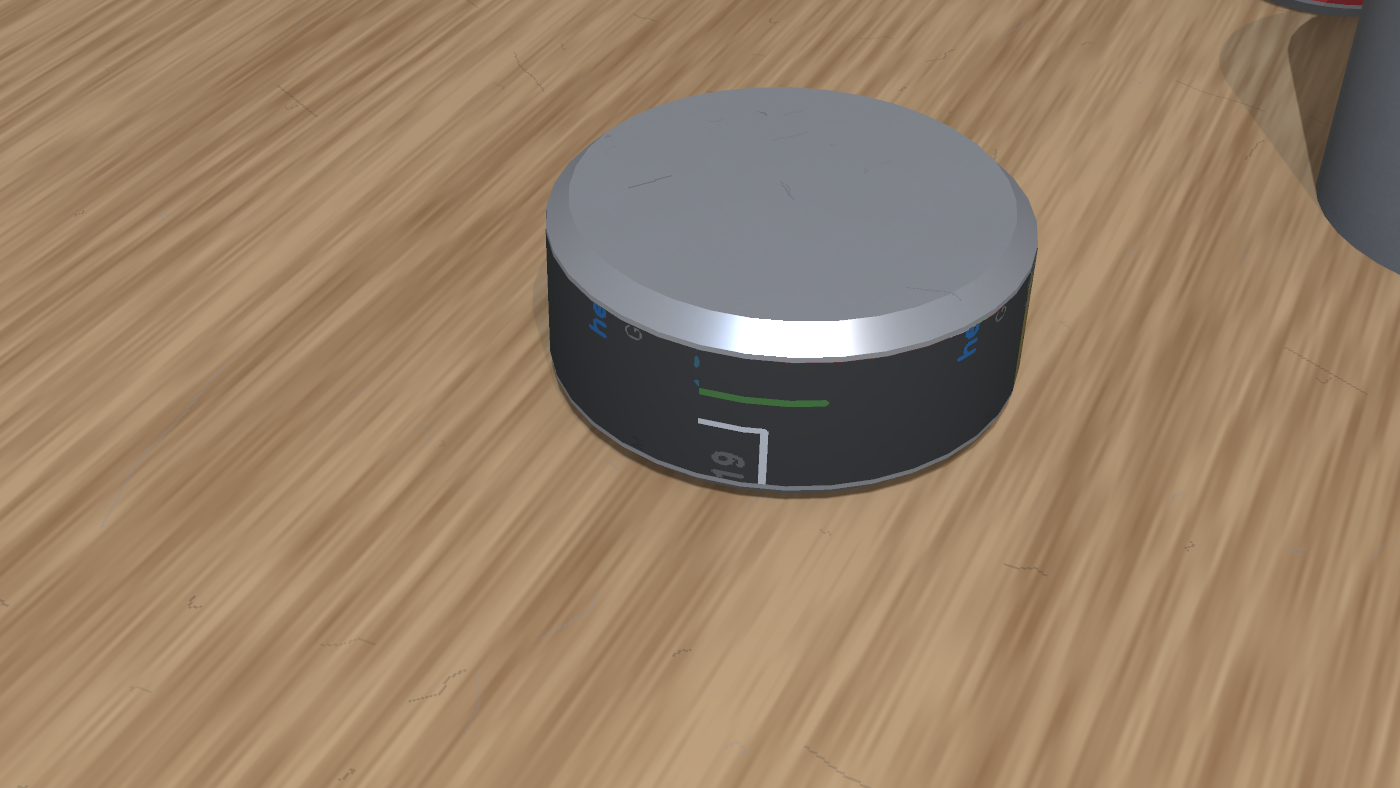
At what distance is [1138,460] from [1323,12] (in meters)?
0.19

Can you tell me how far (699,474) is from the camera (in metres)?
0.30

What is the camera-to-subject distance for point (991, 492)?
30.6 centimetres

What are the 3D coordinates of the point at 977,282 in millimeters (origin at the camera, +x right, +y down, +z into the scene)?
(45, -18, 294)

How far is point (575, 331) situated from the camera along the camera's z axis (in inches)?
12.02

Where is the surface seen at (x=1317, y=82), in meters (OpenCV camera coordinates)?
(0.144, -0.073, 0.426)

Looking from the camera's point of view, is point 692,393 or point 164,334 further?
point 164,334

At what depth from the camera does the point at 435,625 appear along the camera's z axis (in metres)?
0.28

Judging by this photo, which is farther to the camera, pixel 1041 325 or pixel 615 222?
pixel 1041 325

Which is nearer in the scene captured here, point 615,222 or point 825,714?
point 825,714

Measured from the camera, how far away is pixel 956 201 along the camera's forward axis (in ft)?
1.03

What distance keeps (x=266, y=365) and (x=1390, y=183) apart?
21.7cm

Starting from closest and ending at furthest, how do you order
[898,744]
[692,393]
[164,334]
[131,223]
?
1. [898,744]
2. [692,393]
3. [164,334]
4. [131,223]

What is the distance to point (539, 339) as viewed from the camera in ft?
1.11

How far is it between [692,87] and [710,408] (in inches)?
5.72

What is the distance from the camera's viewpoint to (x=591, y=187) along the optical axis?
1.032ft

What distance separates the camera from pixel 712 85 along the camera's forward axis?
1.374 feet

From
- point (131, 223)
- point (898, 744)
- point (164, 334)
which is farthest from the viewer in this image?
point (131, 223)

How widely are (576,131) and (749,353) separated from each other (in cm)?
13.3

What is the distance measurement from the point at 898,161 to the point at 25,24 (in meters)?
0.23

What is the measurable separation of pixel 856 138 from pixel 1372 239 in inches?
4.42

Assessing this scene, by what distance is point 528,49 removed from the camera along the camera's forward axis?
0.43m

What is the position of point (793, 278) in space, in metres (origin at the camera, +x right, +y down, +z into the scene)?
(0.015, -0.019, 0.293)
